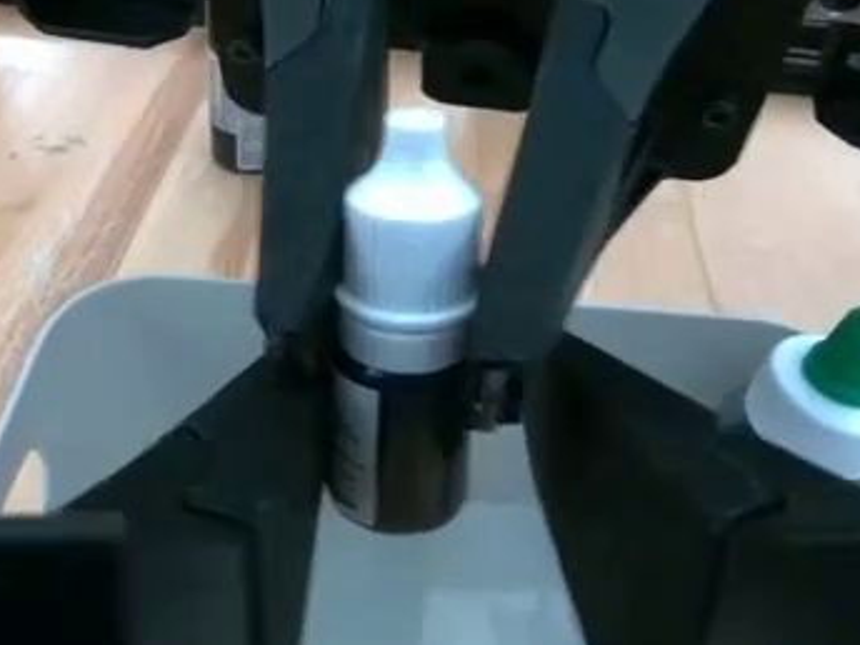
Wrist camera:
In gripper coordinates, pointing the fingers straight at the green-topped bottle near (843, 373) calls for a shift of 8.4cm to the right and 2.7cm down.
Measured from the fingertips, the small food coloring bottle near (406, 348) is 2.4cm away.
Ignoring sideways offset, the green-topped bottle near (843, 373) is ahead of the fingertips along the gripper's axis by 3.7cm.
